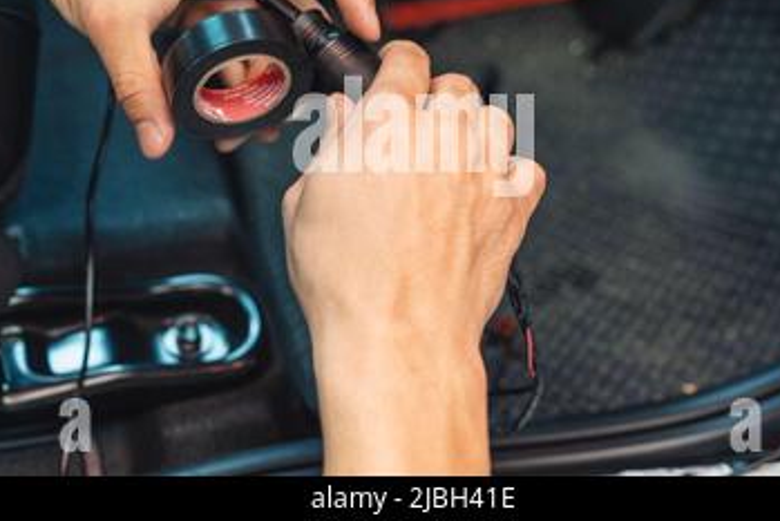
**Camera distance of the black electrical tape roll?**
78.4 cm

**Does the black electrical tape roll measure wider than 10 cm across?**
nope

**At what distance from the camera does the red plastic strip appear?**
120.0 cm

